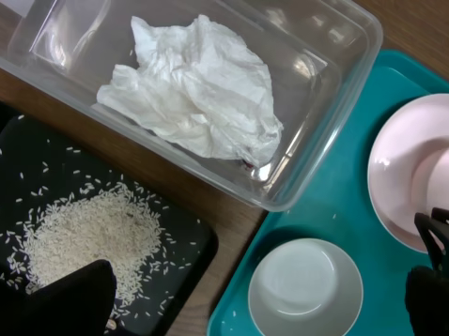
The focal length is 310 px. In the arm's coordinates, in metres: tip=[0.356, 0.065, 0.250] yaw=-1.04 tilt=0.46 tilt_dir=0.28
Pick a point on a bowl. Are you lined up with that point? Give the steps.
Bowl: pixel (305, 287)
Spot straight below the gripper: (233, 195)
Offset right in the picture ≈ 0.085 m
Offset up in the picture ≈ -0.108 m
Picture right, in the arm's axes = (cos(yaw), sin(yaw)) = (cos(-1.04), sin(-1.04)) = (0.506, -0.862)
Picture up, in the arm's axes = (-sin(yaw), cos(yaw)) = (0.862, 0.506)
Move = offset right × picture right + offset up × picture up = 0.085 × (0.506, -0.862) + (-0.108) × (0.862, 0.506) = (-0.050, -0.128) m
Target = tip + move = (0.356, 0.065) + (-0.050, -0.128) = (0.306, -0.063) m
Distance to move = √((-0.050)² + (-0.128)²) = 0.137 m
Lined up (within 0.02 m)? 0.137 ≥ 0.02, so no
